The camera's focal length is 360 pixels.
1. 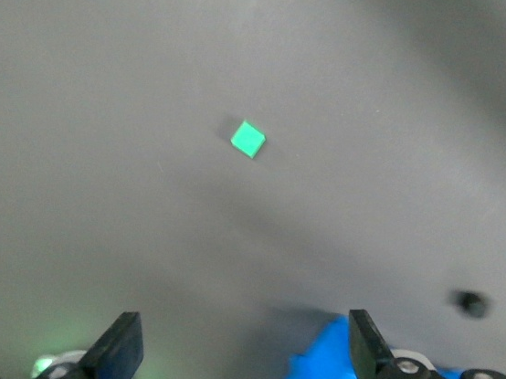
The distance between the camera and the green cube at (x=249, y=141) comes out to 50.9 cm.
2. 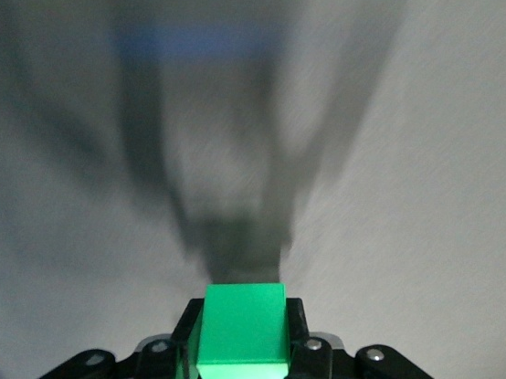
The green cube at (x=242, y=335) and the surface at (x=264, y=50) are 10.3 cm apart.
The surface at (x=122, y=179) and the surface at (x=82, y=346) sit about 13.8 cm from each other.
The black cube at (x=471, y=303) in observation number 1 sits 60.7 cm from the camera.
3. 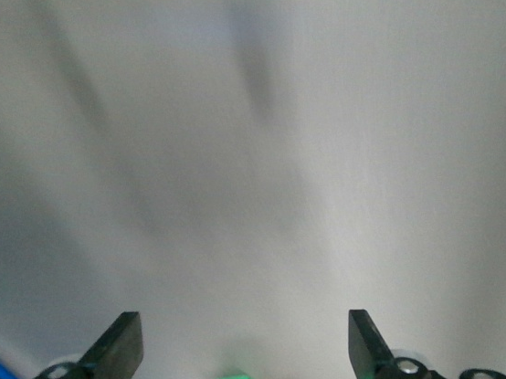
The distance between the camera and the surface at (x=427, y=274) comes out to 27.0 cm.
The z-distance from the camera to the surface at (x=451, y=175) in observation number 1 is 55.0 cm.
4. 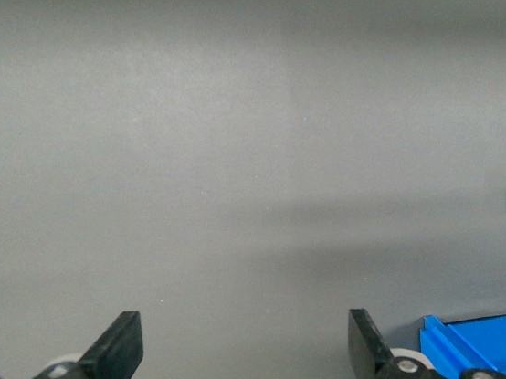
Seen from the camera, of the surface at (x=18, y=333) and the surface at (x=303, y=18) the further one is the surface at (x=18, y=333).
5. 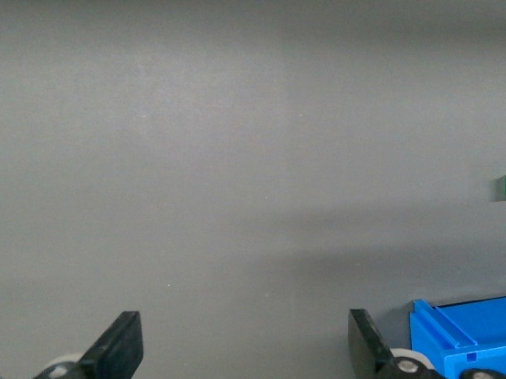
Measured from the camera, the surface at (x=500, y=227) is 55.9 cm away.
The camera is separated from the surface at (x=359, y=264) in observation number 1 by 60.1 cm.
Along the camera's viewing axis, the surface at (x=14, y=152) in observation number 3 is 21.9 cm out.
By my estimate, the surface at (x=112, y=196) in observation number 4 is 51.0 cm from the camera.
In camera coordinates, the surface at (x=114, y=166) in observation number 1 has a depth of 55.4 cm.
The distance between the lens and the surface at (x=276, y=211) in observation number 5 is 55.6 cm.
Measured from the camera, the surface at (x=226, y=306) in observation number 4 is 53.7 cm away.
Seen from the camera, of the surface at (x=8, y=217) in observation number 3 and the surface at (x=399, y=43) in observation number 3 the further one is the surface at (x=8, y=217) in observation number 3.
